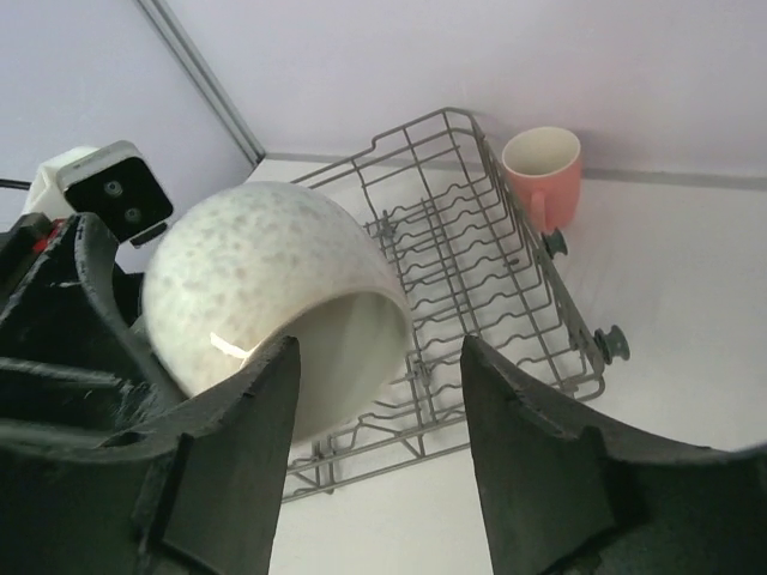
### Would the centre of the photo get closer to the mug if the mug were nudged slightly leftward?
no

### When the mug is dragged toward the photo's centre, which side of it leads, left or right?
right

